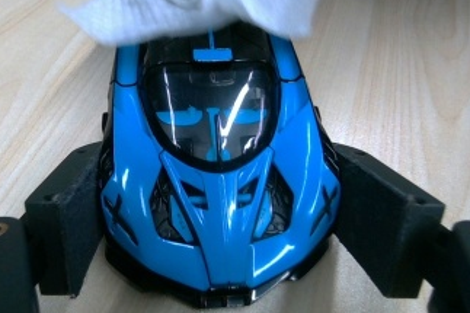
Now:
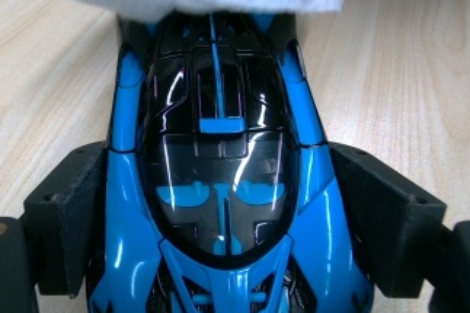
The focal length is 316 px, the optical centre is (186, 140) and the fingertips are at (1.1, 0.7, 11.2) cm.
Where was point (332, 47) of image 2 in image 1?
[331, 29]
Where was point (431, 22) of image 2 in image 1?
[423, 12]
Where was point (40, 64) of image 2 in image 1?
[52, 41]
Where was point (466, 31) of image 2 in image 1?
[456, 20]
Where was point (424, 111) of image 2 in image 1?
[415, 92]
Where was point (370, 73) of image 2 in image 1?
[365, 57]
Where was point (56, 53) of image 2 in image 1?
[67, 31]
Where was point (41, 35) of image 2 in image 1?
[53, 15]
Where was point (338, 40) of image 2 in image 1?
[337, 24]
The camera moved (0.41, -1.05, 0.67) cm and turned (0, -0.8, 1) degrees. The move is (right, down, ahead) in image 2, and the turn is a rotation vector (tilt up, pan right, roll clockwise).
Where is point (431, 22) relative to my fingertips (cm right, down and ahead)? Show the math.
Match in image 1: (423, 12)
Lens distortion: small
With the camera's turn undone = (423, 12) rotated by (0, 0.8, -1) degrees = (428, 6)
Shift in y = 6 - 22 = -16 px
Pixels from centre = 6 - 140 = -134 px
Depth = (focal length · move down - pixels from centre · move ahead) / shift = (316 · (-1.05) - (-134) · 0.67) / (-16) = (-331.8 - (-89.78)) / (-16) = -242.02 / (-16) = 15.1 cm
Right of the camera ≈ 11.9 cm
Down from the camera ≈ -5.7 cm
Offset = (right, down, depth) - fingertips = (11.9, -5.7, 15.1) - (1.1, 0.7, 11.2) = (10.8, -6.4, 3.9) cm
Between the fingers? no
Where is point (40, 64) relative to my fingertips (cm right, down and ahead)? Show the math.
Match in image 1: (52, 41)
Lens distortion: small
With the camera's turn undone = (52, 41) rotated by (0, 0.8, -1) degrees = (55, 44)
Shift in y = 44 - 64 = -20 px
Pixels from centre = 44 - 140 = -96 px
Depth = (focal length · move down - pixels from centre · move ahead) / shift = (316 · (-1.05) - (-96) · 0.67) / (-20) = (-331.8 - (-64.32)) / (-20) = -267.48 / (-20) = 13.4 cm
Right of the camera = (x - centre x) · depth / focal length = (40 - 186) · 13.4 / 316 = -6.2 cm
Down from the camera = (y - centre y) · depth / focal length = (64 - 140) · 13.4 / 316 = -3.2 cm
Offset = (right, down, depth) - fingertips = (-6.2, -3.2, 13.4) - (1.1, 0.7, 11.2) = (-7.3, -3.9, 2.2) cm
Between the fingers? no
